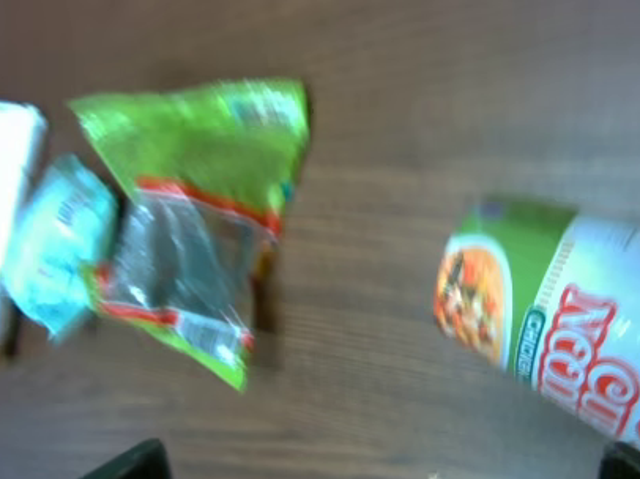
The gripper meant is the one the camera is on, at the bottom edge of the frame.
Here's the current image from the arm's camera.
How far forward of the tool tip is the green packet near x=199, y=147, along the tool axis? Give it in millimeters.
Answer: 220 mm
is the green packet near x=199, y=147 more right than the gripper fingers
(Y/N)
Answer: N
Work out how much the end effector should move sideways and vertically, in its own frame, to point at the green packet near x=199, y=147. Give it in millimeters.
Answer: left: 104 mm, up: 21 mm
